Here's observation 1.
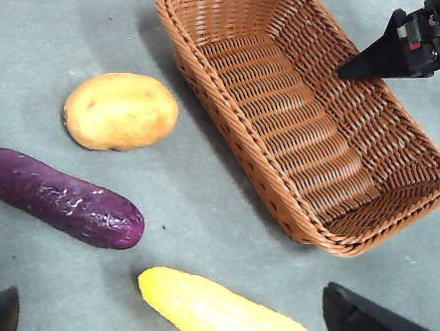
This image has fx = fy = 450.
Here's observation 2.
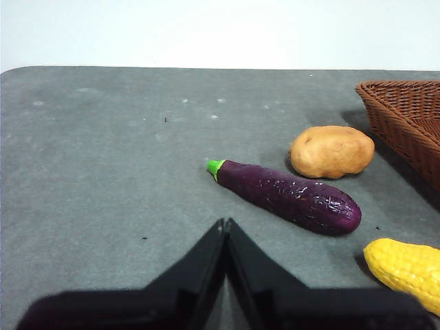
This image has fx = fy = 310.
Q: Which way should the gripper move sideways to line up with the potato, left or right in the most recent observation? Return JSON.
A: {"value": "right"}
